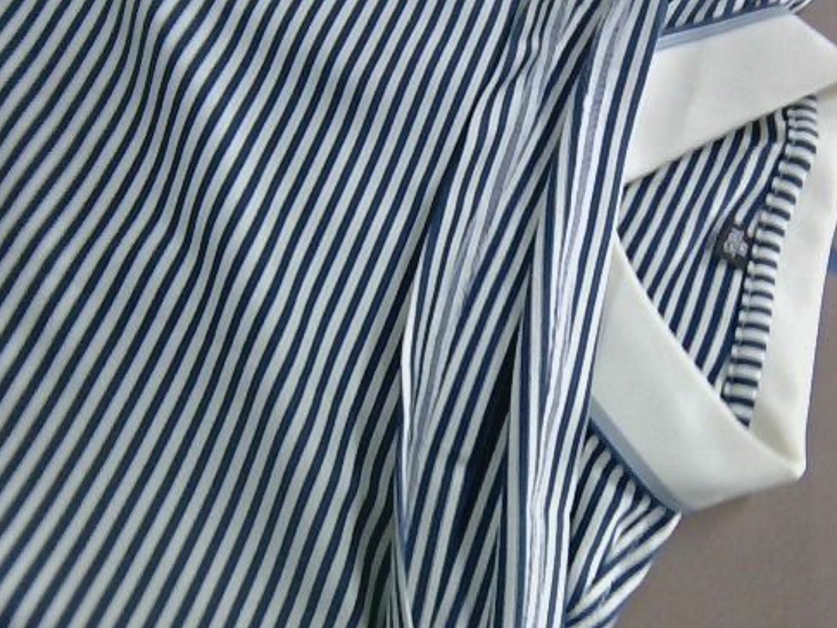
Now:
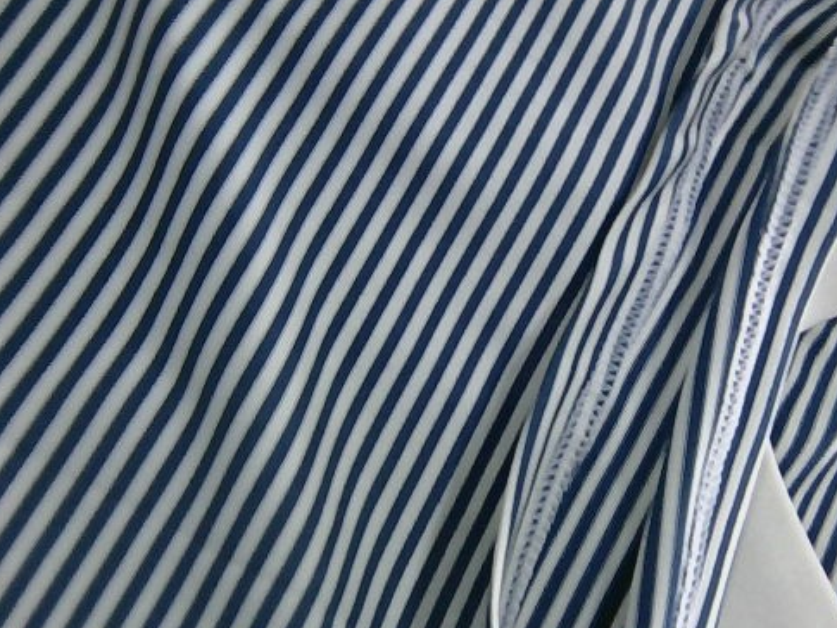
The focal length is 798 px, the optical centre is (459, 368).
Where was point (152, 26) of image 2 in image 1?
[144, 16]
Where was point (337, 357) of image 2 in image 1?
[293, 218]
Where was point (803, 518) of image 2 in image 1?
[664, 310]
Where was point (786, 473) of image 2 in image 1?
[643, 278]
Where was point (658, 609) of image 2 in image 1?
[536, 358]
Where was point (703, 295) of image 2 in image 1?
[554, 150]
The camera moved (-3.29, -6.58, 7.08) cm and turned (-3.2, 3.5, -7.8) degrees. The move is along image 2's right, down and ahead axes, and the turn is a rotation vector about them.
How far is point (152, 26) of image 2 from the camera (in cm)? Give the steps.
In image 1: (144, 16)
Lens distortion: small
Without the rotation = (144, 16) rotated by (3.2, -3.5, 7.8) degrees = (133, -94)
Shift in y = -94 − 26 = -120 px
Pixels from centre = -94 − 368 = -462 px
Depth = (focal length × move down − pixels from centre × move ahead) ÷ shift = (798 × (-6.58) − (-462) × 7.08) ÷ (-120) = (-5250.84 − (-3270.96)) ÷ (-120) = -1979.88 ÷ (-120) = 16.5 cm
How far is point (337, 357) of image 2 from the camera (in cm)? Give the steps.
In image 1: (293, 218)
Lens distortion: small
Without the rotation = (293, 218) rotated by (3.2, -3.5, 7.8) degrees = (265, 144)
Shift in y = 144 − 357 = -213 px
Pixels from centre = 144 − 368 = -224 px
Depth = (focal length × move down − pixels from centre × move ahead) ÷ shift = (798 × (-6.58) − (-224) × 7.08) ÷ (-213) = (-5250.84 − (-1585.92)) ÷ (-213) = -3664.92 ÷ (-213) = 17.2 cm
